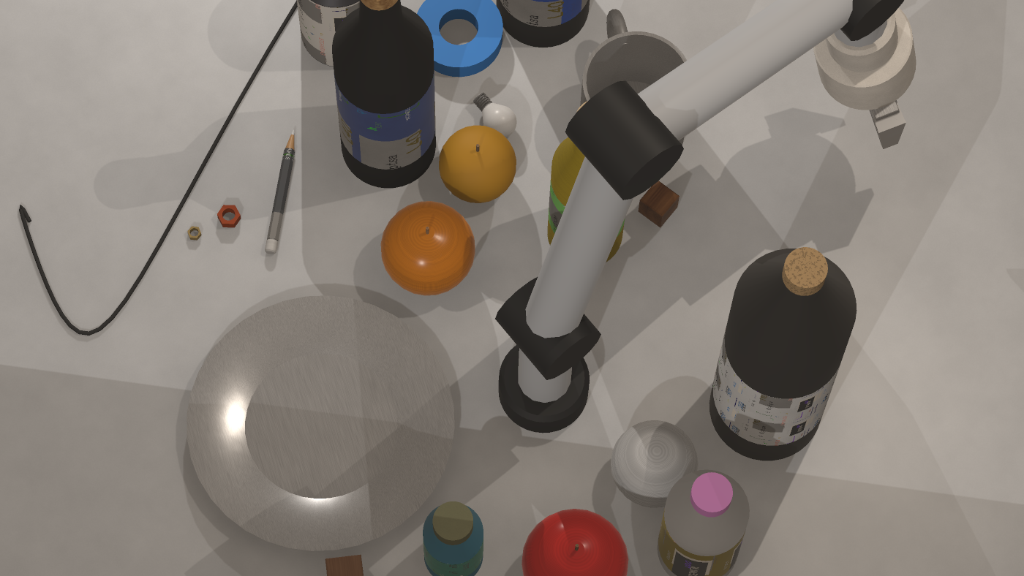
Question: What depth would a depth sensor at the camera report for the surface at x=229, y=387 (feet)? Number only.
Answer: 8

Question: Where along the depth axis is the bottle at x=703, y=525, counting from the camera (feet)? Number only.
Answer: 7

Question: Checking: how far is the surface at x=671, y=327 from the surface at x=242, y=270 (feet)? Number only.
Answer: 1

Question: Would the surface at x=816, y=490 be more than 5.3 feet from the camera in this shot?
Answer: Yep

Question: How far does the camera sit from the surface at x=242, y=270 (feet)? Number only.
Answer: 8

